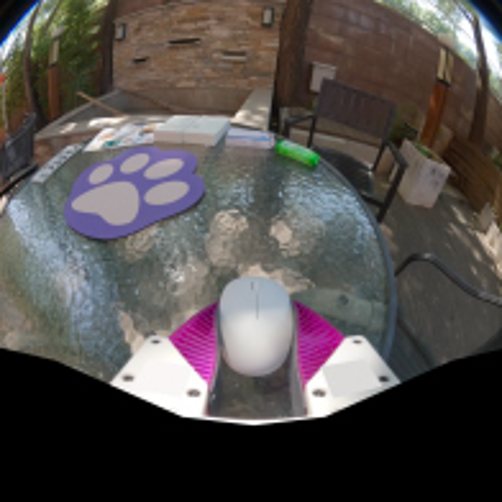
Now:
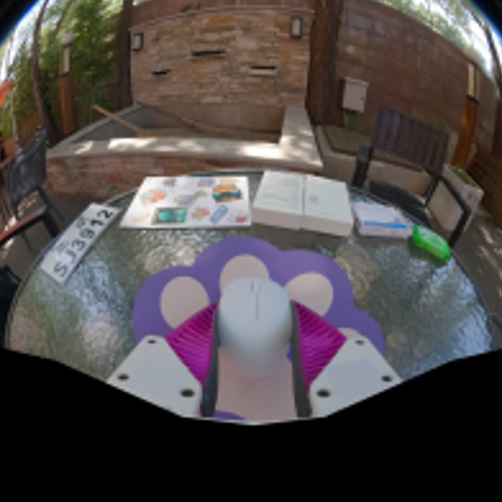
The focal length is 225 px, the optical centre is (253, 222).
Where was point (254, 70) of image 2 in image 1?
[226, 56]
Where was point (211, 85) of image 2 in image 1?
[185, 71]
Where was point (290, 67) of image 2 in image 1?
[260, 53]
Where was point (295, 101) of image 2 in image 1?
[264, 84]
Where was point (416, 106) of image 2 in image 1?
[387, 90]
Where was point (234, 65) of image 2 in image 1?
[207, 52]
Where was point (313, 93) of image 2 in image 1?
[281, 77]
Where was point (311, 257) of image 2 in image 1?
[180, 153]
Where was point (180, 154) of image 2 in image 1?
hidden
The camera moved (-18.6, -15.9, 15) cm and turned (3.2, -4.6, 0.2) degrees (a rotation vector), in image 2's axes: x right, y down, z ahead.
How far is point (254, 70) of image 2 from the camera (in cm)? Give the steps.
Match in image 1: (226, 56)
Lens distortion: too large to triangulate
Depth by eye ≈ 235.6 cm
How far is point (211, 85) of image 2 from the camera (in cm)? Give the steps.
Match in image 1: (185, 71)
Lens distortion: too large to triangulate
Depth by eye ≈ 256.3 cm
